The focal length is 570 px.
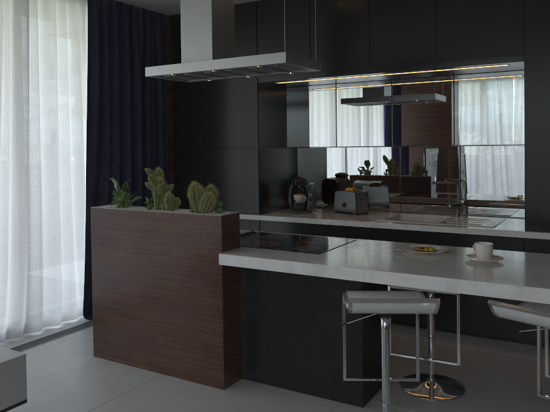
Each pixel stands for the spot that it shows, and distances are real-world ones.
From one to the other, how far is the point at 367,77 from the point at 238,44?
3.76 ft

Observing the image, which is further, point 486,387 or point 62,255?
point 62,255

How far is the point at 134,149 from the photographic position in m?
4.90

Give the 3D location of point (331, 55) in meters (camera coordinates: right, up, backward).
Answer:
(0.44, 1.16, -4.34)

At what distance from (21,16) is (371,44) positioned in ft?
8.27

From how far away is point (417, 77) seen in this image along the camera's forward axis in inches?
177

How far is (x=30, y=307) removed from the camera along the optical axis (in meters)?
4.19

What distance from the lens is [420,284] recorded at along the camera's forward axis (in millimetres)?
2581

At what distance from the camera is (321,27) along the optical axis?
14.3ft

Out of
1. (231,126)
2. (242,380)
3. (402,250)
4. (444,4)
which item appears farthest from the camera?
(231,126)

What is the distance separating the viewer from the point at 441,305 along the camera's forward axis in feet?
13.5

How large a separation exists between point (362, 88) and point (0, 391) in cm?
349

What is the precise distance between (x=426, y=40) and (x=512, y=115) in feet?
2.85

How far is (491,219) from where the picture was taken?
4315mm

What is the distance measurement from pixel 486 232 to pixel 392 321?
100cm

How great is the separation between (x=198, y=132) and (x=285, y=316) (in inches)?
93.5

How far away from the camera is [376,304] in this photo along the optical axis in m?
2.40

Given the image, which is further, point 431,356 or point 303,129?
point 303,129

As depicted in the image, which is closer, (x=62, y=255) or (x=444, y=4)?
(x=444, y=4)

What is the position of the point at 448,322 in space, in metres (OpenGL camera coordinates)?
(1.21, -0.81, -4.11)

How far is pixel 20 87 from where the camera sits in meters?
3.97

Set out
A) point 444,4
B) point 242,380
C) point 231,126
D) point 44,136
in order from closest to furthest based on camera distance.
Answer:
point 242,380 → point 444,4 → point 44,136 → point 231,126

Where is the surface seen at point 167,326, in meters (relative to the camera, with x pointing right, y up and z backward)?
(-0.63, -0.71, -3.41)
